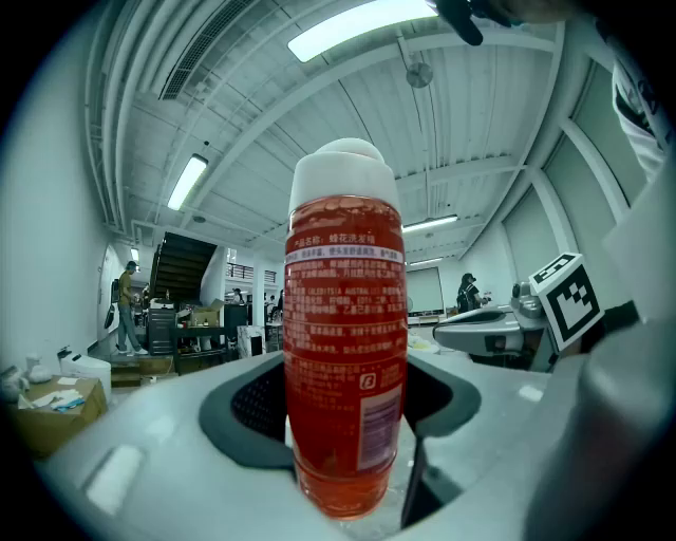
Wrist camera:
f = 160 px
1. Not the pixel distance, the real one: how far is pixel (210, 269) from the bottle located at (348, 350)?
4.70 metres
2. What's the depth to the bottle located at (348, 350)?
0.06 metres
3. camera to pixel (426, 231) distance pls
3.46 metres
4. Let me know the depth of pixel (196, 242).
2.90 metres
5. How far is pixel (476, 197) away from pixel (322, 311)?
3.63 metres
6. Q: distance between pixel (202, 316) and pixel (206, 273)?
1.72 metres
